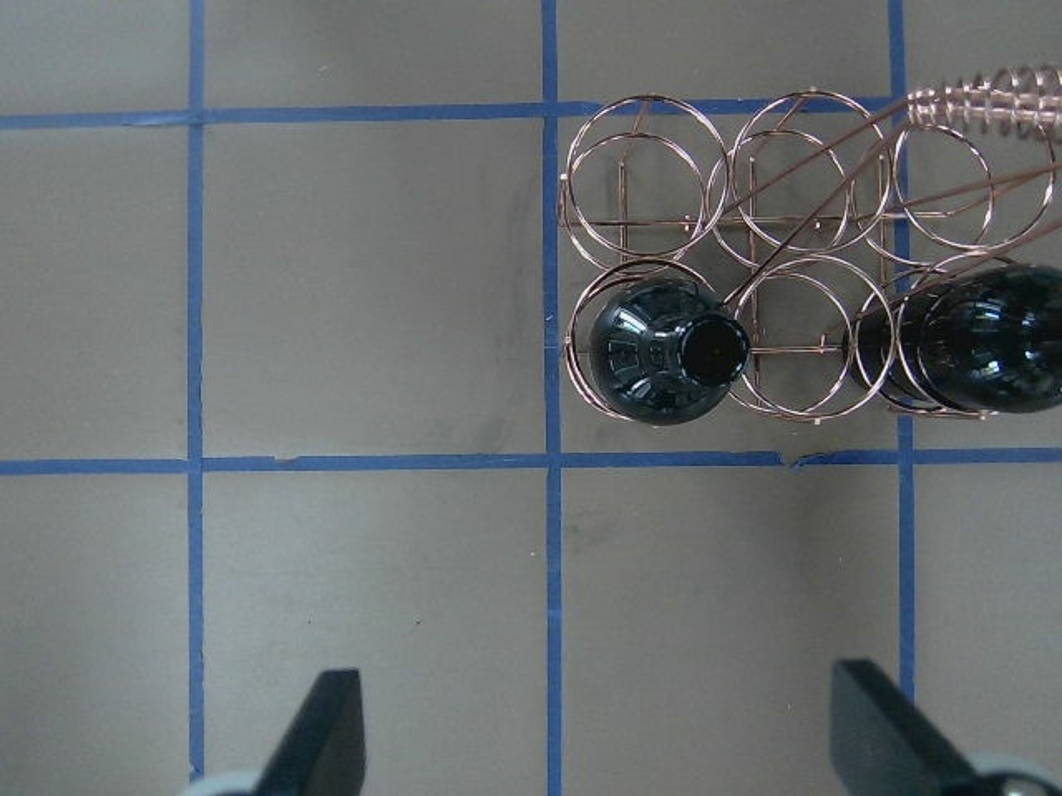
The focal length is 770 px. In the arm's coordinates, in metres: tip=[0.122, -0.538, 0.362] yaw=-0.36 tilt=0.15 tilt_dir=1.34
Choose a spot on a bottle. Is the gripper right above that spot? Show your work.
Bottle: at (979, 332)
Spot straight below the gripper: (566, 514)
Offset right in the picture ≈ 0.192 m
Offset up in the picture ≈ 0.097 m
Picture right, in the arm's axes = (cos(yaw), sin(yaw)) = (cos(-0.36), sin(-0.36)) = (0.936, -0.352)
Picture up, in the arm's axes = (-sin(yaw), cos(yaw)) = (0.352, 0.936)
Move = offset right · picture right + offset up · picture up = 0.192 · (0.936, -0.352) + 0.097 · (0.352, 0.936) = (0.214, 0.023) m
Target = tip + move = (0.122, -0.538) + (0.214, 0.023) = (0.336, -0.515) m
Distance to move = √(0.214² + 0.023²) = 0.215 m
Lined up (within 0.02 m)? 0.215 ≥ 0.02, so no
